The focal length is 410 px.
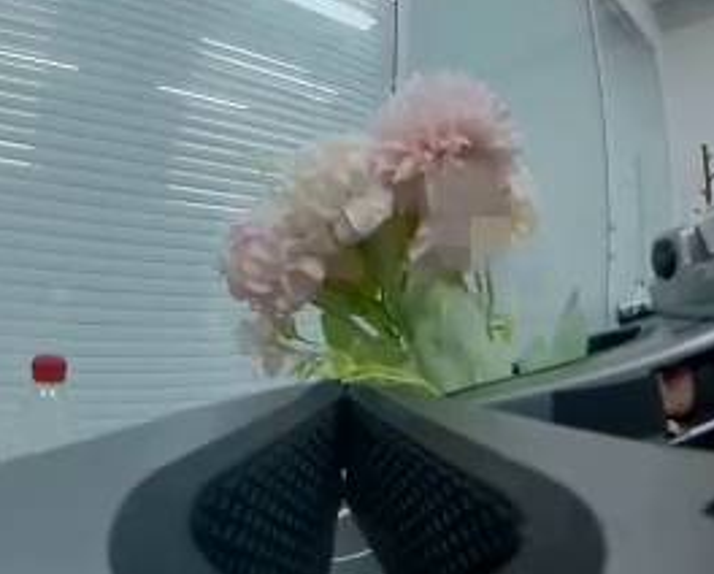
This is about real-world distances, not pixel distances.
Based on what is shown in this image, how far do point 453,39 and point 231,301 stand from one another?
0.794 m

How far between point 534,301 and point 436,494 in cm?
114.8

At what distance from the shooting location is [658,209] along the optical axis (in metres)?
1.863

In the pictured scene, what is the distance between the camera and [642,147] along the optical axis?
1696 millimetres

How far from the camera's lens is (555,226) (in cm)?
117.2

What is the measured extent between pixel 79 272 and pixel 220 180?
0.806 feet

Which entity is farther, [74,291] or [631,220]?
[631,220]

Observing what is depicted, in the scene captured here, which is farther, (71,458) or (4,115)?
(4,115)

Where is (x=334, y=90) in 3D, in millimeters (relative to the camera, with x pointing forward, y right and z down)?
(690, -41, -360)

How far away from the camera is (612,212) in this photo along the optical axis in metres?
1.439

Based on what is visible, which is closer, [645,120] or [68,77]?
[68,77]

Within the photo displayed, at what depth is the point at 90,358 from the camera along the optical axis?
0.513m

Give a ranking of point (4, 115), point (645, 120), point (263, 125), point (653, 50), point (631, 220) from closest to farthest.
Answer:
point (4, 115)
point (263, 125)
point (631, 220)
point (645, 120)
point (653, 50)

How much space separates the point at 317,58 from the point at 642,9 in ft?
8.264

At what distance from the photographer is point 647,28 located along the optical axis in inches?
73.66

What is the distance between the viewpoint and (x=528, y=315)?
43.94 inches

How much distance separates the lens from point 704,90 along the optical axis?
192.0cm

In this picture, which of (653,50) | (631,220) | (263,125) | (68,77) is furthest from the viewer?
(653,50)

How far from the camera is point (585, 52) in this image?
130.7 cm

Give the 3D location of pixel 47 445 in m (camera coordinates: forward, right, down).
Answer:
(0.324, -0.278, 0.161)

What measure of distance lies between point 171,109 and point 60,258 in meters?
0.267

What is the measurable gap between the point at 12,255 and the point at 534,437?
1.956 feet

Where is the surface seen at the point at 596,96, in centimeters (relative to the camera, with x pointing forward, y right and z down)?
(135.7, 96.1, -70.2)
